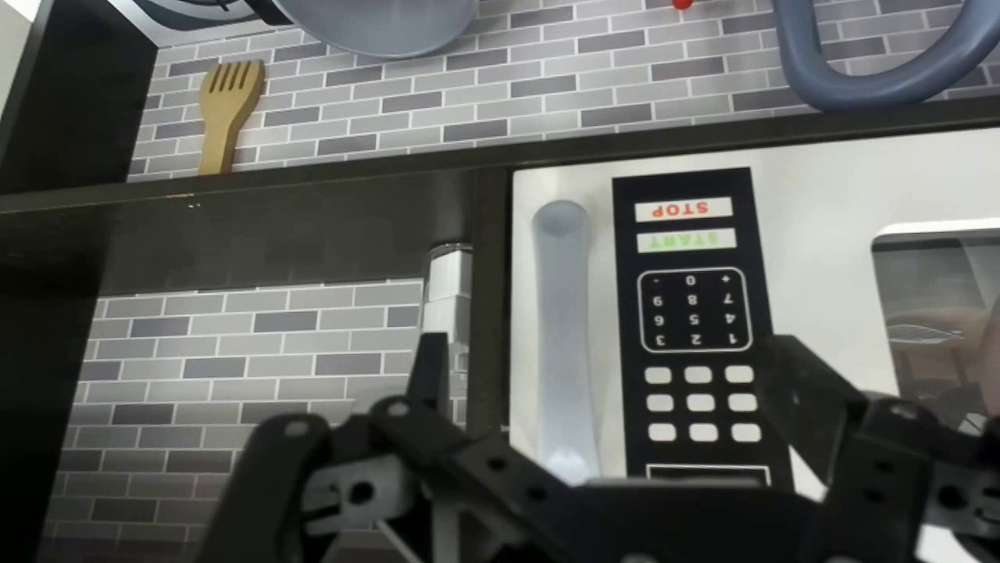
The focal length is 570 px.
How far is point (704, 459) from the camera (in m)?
0.175
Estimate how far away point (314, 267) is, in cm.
32.9
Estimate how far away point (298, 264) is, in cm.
32.3
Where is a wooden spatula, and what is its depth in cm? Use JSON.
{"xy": [234, 79], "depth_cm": 41.9}
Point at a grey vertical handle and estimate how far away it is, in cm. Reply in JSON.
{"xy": [560, 227], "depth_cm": 18.2}
